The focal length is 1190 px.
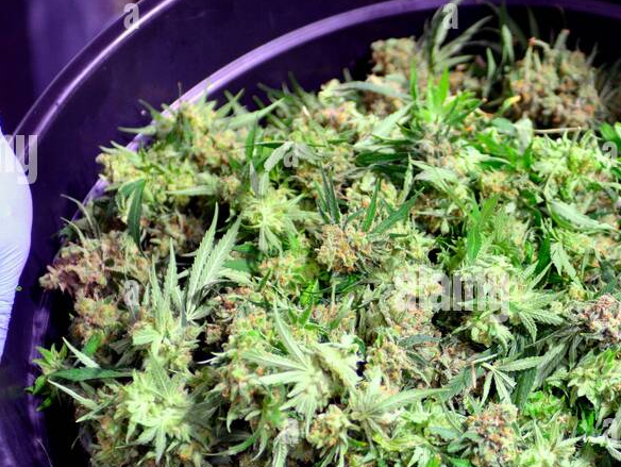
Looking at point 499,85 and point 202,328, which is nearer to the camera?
point 202,328

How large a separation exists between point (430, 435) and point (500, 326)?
99 millimetres

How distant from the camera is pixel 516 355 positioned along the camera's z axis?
2.75 feet

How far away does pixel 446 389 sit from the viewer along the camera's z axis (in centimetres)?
81

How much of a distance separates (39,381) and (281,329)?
0.20 metres

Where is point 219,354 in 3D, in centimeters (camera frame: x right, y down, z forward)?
(-6, 8, 82)

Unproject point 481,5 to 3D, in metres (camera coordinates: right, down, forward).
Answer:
(0.15, -0.20, 1.06)

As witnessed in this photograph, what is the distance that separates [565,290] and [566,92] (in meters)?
0.22

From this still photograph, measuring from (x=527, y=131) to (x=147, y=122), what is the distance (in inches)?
12.7

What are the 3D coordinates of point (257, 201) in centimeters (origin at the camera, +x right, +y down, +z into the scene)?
(-4, -2, 92)

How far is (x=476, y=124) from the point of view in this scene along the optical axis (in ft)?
3.22

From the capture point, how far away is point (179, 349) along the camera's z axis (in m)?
0.86

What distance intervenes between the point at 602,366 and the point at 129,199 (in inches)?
15.4

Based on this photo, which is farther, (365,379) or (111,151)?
(111,151)

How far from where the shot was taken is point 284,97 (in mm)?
1041

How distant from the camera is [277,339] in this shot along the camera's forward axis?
0.82 metres

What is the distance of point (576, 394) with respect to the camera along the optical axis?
0.81 meters

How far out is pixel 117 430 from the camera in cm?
83

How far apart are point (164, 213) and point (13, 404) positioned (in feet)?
0.63

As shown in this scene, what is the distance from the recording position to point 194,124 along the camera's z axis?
3.24ft

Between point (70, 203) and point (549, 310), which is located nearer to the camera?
point (549, 310)
